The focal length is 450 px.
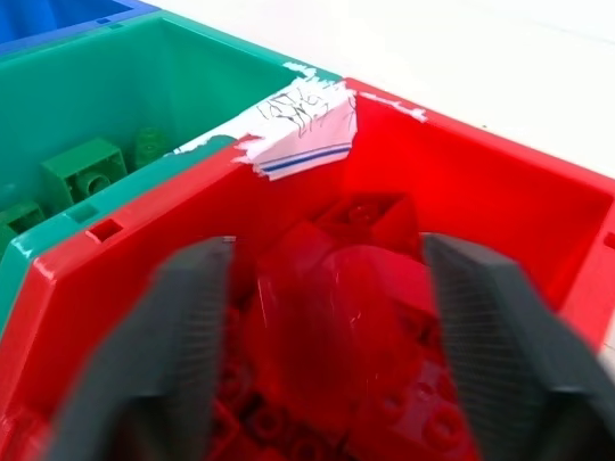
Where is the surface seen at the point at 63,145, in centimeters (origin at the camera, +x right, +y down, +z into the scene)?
(-12.0, -4.2, 21.8)

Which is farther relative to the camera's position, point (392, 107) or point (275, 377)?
point (392, 107)

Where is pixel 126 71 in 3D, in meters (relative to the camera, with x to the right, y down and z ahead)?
(-0.093, -0.082, 0.228)

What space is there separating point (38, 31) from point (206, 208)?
25.6cm

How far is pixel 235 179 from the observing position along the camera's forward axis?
0.143 m

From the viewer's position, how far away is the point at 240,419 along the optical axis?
0.448 ft

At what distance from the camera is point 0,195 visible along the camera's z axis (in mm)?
205

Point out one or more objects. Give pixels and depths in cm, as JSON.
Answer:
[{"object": "blurred red block", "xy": [349, 287], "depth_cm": 15.5}]

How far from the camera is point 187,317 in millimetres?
69

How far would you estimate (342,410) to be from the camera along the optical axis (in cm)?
13.4

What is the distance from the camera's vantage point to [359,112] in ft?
0.608

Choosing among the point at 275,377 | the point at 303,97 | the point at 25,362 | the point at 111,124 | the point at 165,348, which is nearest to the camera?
the point at 165,348

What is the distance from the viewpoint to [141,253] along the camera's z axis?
0.404ft

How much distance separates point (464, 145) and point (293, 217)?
7.1 centimetres

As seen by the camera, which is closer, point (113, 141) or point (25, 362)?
point (25, 362)

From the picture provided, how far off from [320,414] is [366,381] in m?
0.017

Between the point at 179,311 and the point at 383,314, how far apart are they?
0.306ft

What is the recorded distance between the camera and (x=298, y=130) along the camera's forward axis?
6.38 inches
